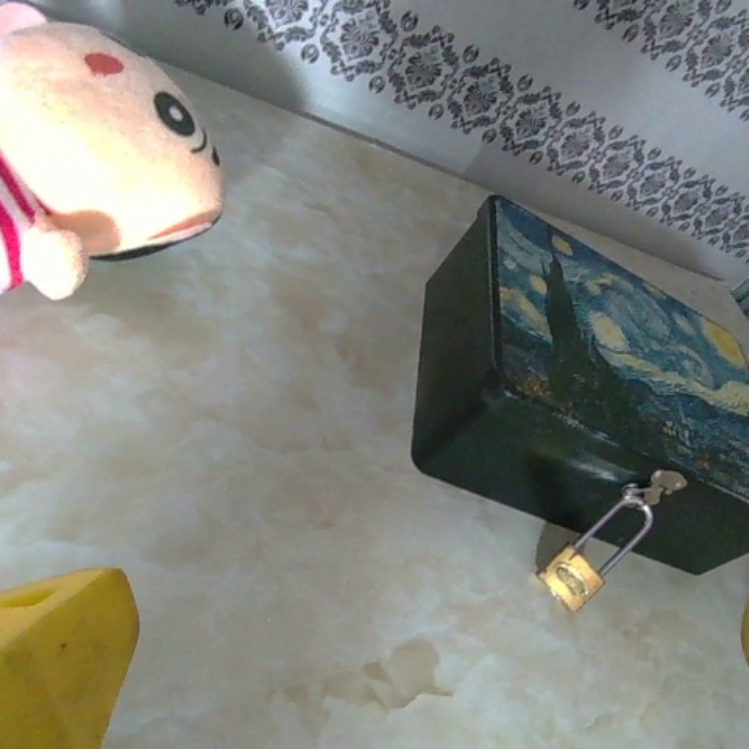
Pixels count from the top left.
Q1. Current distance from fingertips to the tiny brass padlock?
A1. Around 10.5 inches to the tiny brass padlock.

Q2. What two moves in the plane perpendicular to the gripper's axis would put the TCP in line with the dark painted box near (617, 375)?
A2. Shift 4.0 inches right and 3.2 inches down.

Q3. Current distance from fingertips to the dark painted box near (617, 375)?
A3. Around 11.2 inches to the dark painted box.

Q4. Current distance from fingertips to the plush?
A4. Around 9.8 inches to the plush.

